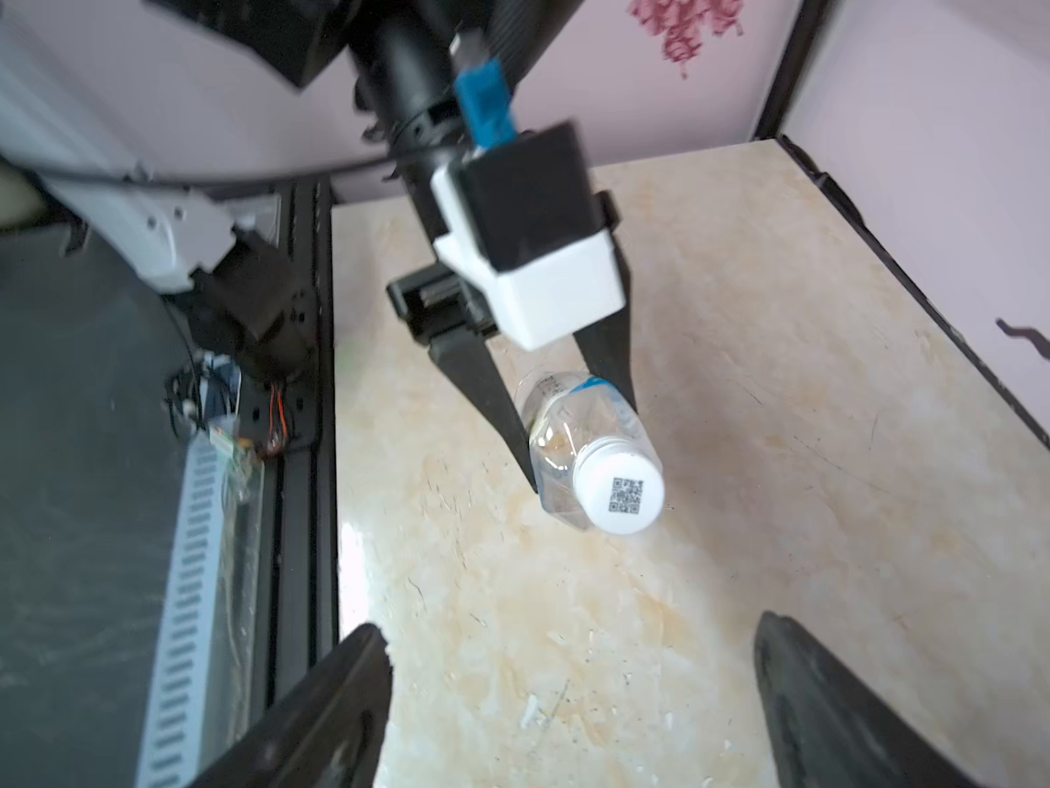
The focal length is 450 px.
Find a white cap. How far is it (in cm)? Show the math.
Pixel: (618, 485)
Edge pixels: (587, 516), (646, 457)
Apparent size = sqrt((646 - 587)^2 + (516 - 457)^2) = 83 px
Real size: about 2.8 cm
Depth = focal length * real size / apparent size = 450 * 2.8 / 83 = 15.2 cm
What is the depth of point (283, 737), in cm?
6.6
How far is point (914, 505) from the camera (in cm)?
43.1
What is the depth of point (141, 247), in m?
0.323
